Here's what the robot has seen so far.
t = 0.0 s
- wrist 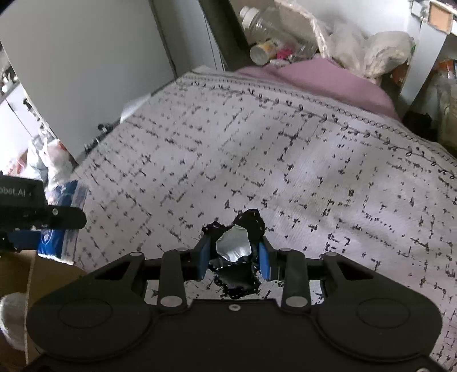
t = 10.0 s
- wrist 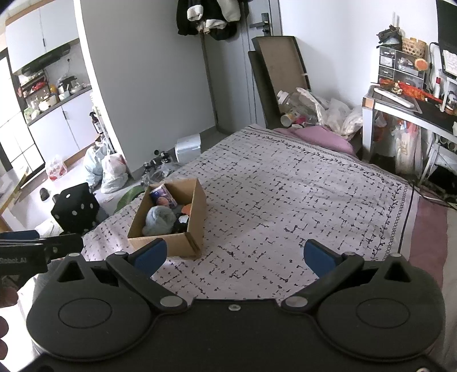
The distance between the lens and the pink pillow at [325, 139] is 794 millimetres.
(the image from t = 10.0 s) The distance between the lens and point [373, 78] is 808 millimetres.
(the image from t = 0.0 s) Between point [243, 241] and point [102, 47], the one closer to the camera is point [243, 241].
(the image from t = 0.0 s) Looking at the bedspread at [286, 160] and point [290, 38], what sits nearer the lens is the bedspread at [286, 160].
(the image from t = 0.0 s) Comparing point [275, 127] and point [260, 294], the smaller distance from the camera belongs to point [260, 294].
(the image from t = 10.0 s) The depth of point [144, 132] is 1512 millimetres.
